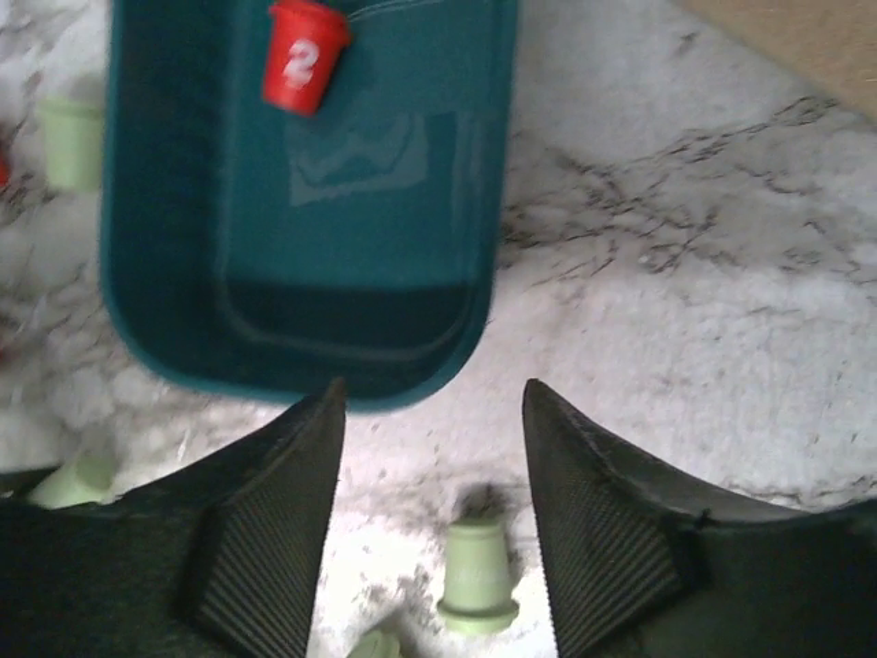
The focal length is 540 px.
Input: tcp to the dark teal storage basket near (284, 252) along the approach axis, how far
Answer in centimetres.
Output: 12.2 centimetres
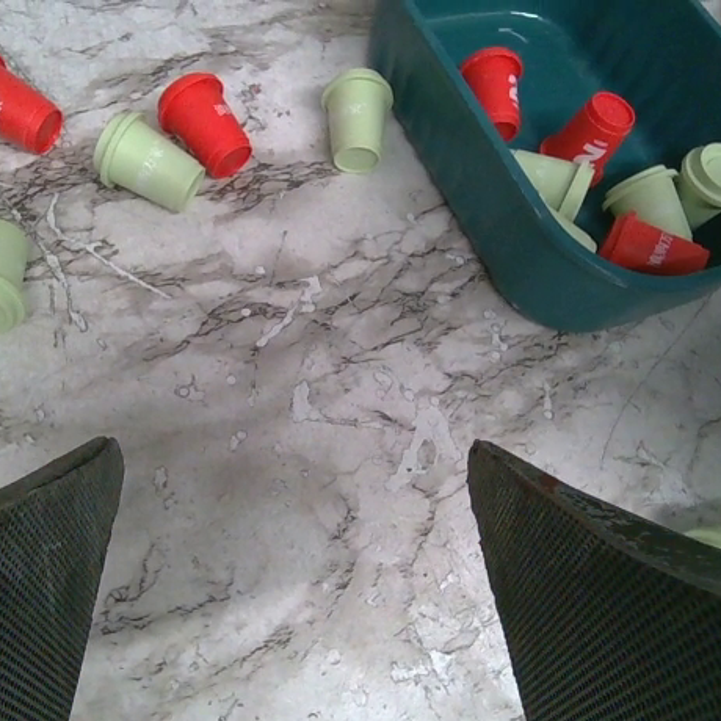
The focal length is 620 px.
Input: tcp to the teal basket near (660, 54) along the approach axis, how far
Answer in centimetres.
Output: 27.2 centimetres
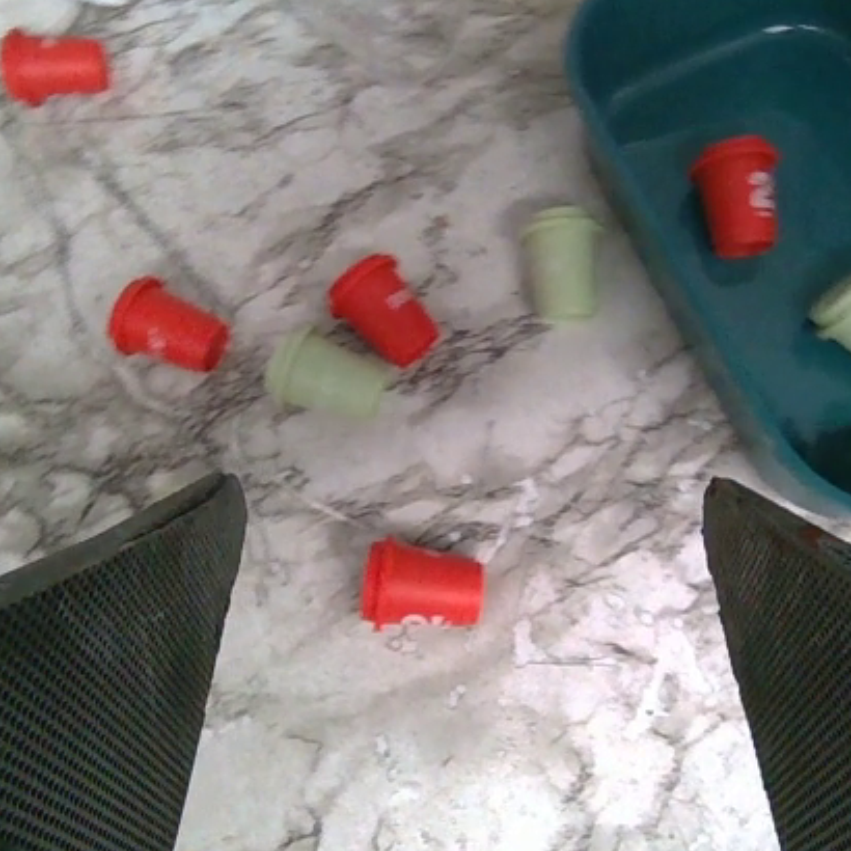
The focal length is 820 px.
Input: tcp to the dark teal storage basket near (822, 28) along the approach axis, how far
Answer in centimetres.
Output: 29.1 centimetres
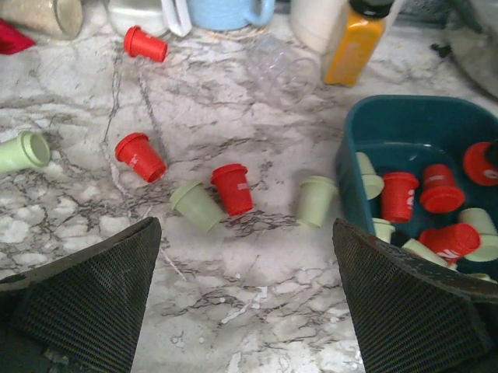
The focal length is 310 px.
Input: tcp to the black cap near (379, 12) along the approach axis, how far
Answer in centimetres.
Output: 23.7 centimetres
